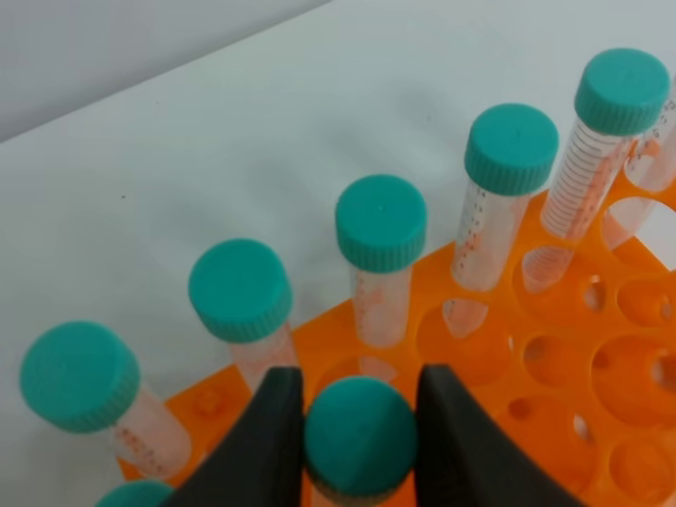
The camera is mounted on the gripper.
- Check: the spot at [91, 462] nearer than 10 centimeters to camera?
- No
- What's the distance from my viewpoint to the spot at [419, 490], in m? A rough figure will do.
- 0.12 meters
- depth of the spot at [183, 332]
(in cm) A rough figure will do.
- 26 centimeters
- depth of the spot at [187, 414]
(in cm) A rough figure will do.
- 18 centimeters
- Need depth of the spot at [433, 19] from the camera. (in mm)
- 361 millimeters
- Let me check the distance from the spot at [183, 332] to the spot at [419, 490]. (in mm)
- 167 millimeters
